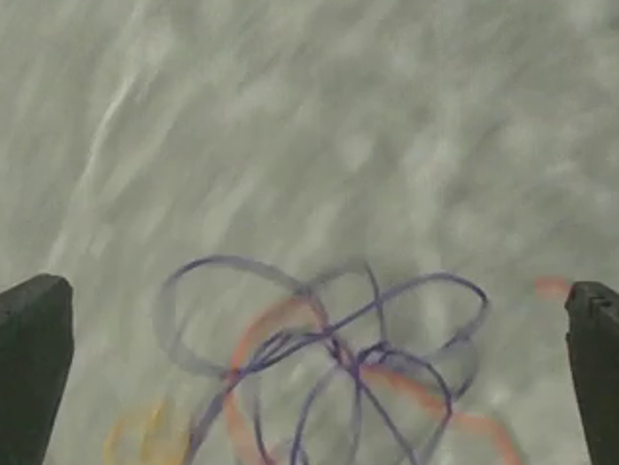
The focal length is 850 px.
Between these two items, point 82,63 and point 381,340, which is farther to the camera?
point 82,63

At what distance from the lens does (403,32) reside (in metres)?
0.353

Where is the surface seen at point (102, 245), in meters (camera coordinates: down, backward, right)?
(0.005, -0.379, -0.091)

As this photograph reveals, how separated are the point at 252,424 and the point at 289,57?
155mm

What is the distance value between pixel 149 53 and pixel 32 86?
61mm

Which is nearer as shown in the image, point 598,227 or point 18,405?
point 18,405

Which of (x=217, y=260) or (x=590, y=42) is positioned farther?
(x=217, y=260)

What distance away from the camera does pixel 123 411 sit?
36.5 centimetres

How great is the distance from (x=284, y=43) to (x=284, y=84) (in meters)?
0.019

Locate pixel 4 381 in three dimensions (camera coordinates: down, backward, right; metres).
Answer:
(0.021, -0.122, -0.043)

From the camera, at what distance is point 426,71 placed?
348 millimetres

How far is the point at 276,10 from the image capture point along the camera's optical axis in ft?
1.218

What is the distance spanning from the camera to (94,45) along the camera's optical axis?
1.294 feet

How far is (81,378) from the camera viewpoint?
373mm

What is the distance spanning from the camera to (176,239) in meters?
0.369

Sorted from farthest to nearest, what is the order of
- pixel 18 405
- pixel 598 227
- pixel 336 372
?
pixel 336 372 > pixel 598 227 > pixel 18 405

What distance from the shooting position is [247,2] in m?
0.375

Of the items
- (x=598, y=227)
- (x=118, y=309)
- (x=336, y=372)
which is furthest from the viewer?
(x=118, y=309)

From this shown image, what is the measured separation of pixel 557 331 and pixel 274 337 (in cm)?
11.3

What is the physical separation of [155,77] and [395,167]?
0.391 ft

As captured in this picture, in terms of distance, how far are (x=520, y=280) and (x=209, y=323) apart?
0.424ft

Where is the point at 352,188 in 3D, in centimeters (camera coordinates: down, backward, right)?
(-1.8, -35.0, 1.8)

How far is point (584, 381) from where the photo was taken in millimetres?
135
